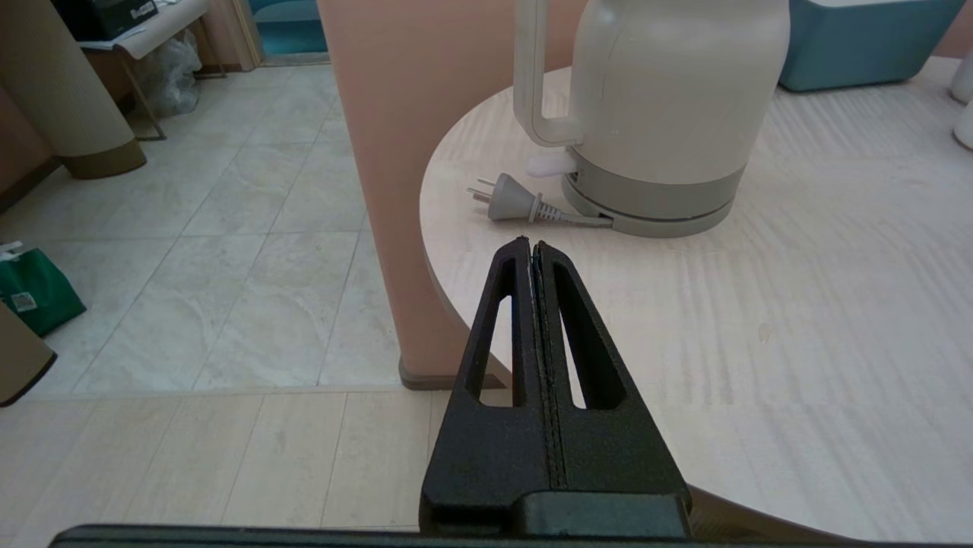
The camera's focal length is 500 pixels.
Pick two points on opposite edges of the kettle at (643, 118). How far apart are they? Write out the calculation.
Real span ≈ 17.0 cm
Opposite edges: (517, 118), (762, 118)
Apparent span = 762 − 517 = 245 px
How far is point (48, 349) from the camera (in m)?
1.296
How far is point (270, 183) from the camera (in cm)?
186.6
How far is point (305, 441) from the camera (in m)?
1.117
